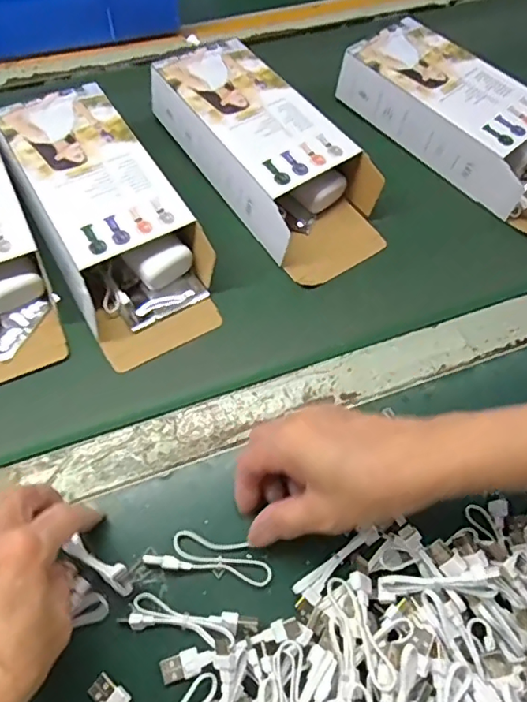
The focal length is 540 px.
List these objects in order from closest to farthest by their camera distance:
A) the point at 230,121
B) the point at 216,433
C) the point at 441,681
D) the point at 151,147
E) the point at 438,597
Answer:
1. the point at 441,681
2. the point at 438,597
3. the point at 216,433
4. the point at 230,121
5. the point at 151,147

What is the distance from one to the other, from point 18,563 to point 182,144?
0.396 m

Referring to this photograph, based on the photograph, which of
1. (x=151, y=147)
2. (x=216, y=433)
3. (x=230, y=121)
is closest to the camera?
(x=216, y=433)

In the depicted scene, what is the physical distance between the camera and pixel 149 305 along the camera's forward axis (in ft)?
1.443

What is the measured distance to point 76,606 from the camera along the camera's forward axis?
0.315 meters

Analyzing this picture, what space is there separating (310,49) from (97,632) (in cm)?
60.2

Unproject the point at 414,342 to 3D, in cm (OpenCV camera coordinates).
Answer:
(12.0, -0.7, 42.8)

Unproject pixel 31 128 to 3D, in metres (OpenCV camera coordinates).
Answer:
(-0.196, -0.188, 0.454)

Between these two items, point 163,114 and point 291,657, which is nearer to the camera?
point 291,657

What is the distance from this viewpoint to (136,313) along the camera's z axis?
0.432 metres

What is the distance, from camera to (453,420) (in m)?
0.292

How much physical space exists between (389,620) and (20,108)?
48.8 centimetres

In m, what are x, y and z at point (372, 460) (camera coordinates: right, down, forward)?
(0.057, 0.057, 0.280)

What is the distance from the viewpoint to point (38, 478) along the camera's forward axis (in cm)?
36.2

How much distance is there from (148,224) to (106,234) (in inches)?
1.30

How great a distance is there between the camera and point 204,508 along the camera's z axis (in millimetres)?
353

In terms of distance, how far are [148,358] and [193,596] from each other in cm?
17.6

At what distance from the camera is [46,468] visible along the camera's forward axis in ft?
1.206

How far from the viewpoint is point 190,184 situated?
1.697ft

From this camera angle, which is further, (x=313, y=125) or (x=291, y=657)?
(x=313, y=125)

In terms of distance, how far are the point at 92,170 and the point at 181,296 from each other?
124 millimetres

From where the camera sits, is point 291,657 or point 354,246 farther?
point 354,246

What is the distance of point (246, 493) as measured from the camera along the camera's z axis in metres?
0.339
